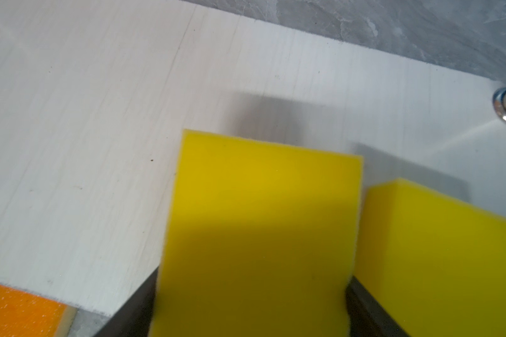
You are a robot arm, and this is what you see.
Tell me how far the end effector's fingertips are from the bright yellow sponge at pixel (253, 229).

Measured from the fingertips, the bright yellow sponge at pixel (253, 229) is 2.9 cm away.

